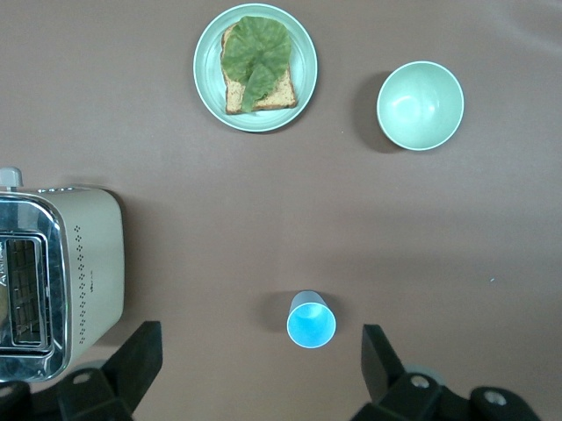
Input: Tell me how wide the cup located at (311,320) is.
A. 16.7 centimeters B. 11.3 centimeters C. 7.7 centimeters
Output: C. 7.7 centimeters
